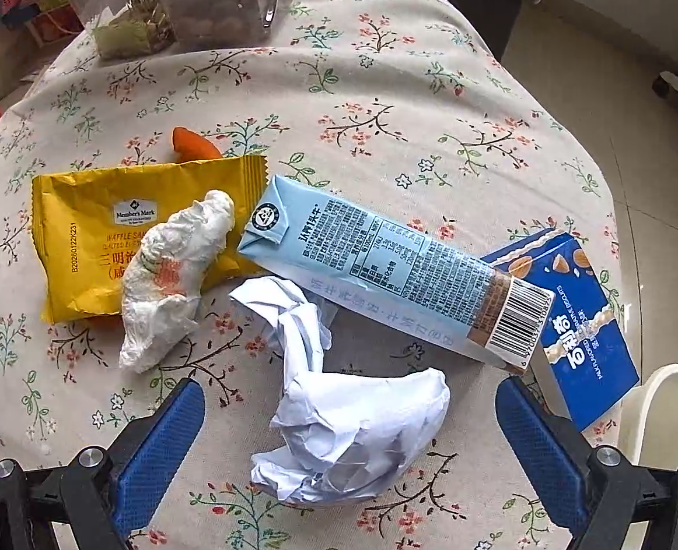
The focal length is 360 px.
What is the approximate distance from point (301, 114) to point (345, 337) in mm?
144

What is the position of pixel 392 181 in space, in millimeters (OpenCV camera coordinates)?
(30, -53, 197)

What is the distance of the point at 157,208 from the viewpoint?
15.5 cm

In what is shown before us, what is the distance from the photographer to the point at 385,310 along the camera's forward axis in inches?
4.88

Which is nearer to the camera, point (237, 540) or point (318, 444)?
point (318, 444)

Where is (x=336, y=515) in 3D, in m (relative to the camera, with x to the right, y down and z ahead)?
(-0.002, 0.109, 0.137)

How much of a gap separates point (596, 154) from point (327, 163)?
639 millimetres

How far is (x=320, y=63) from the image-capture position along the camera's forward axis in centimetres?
22.0

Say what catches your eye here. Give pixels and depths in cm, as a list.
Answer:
- yellow snack wrapper (90, 240): 14.5 cm
- dark-blue snack box (580, 322): 14.9 cm
- crumpled white paper ball (352, 427): 9.8 cm
- orange scrap (192, 144): 18.6 cm
- light-blue drink carton (381, 264): 12.2 cm

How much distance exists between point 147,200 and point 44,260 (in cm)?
6.4

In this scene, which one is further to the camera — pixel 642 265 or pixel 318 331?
pixel 642 265

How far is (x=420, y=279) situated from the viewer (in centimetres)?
12.0

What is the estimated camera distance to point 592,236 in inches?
7.31

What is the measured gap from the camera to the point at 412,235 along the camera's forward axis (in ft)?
0.408

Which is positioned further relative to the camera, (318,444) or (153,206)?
(153,206)

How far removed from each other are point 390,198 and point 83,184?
0.160 meters

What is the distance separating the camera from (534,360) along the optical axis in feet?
0.505

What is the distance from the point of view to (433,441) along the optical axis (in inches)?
5.91
